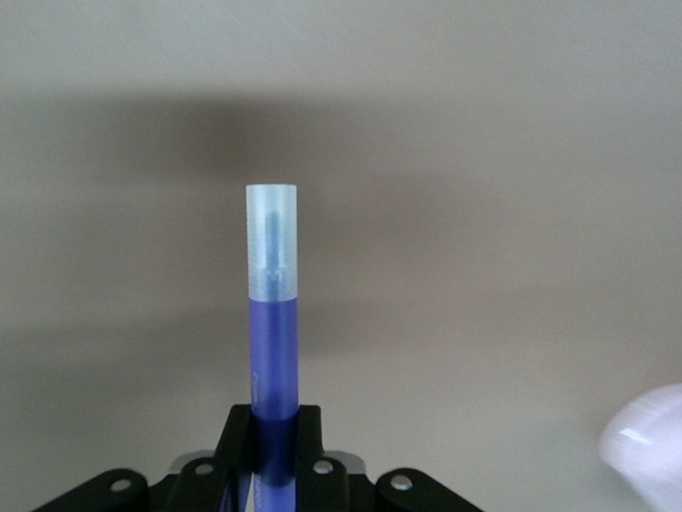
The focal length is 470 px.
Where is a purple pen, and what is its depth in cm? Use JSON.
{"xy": [271, 203], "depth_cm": 13.9}
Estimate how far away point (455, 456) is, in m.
0.291
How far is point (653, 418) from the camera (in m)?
0.291
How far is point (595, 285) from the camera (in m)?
0.251
